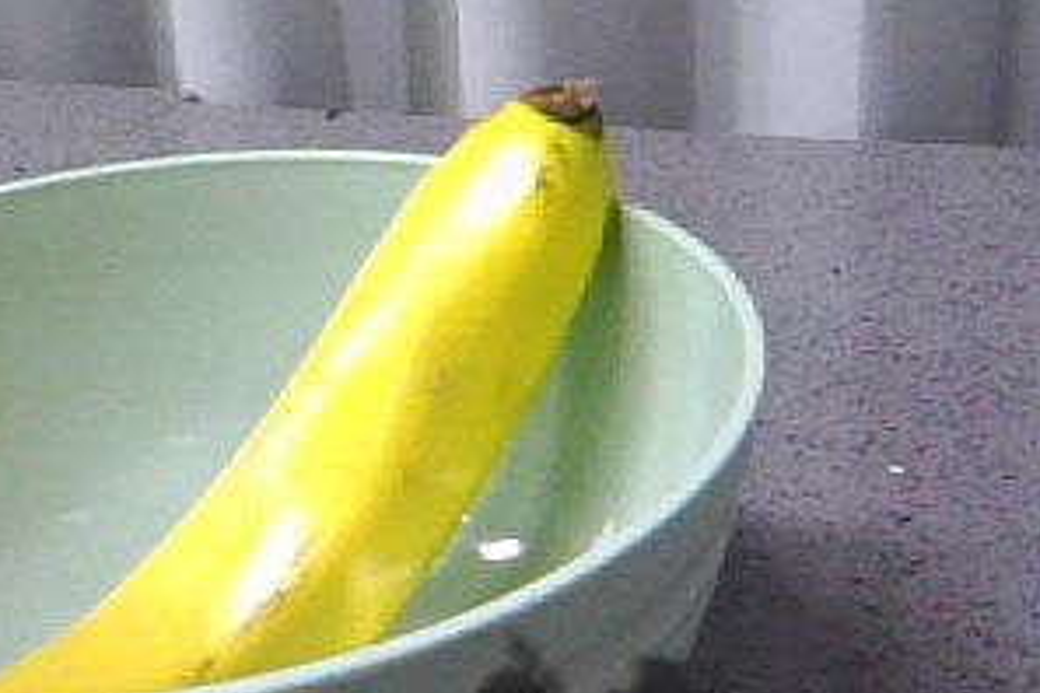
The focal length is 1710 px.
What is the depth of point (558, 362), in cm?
35.0
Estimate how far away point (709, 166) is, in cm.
64.2
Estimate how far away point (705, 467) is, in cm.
24.4
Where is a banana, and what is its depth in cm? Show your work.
Pixel: (302, 551)
Edge pixels: (277, 399), (443, 549)
Size in pixels = √((443 - 277)² + (549 - 399)²) = 224 px
True size ≈ 4.2 cm
Distance from the camera = focal length · true size / size in pixels = 1710 · 4.2 / 224 = 32.1 cm
